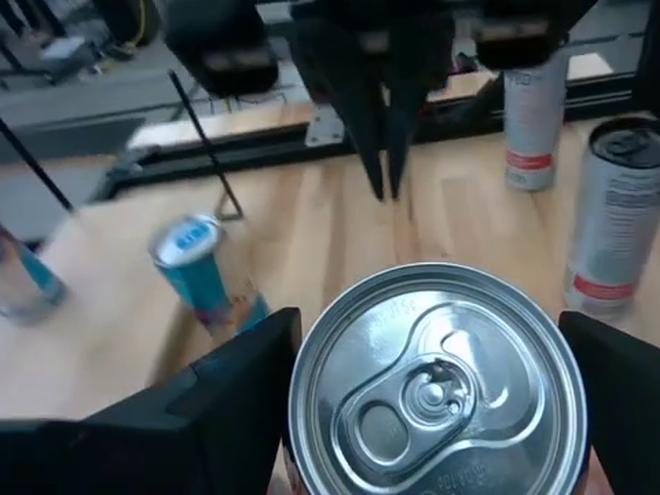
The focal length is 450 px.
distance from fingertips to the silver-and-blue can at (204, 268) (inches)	9.4
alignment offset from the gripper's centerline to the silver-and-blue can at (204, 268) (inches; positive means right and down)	(-5.5, 2.4)
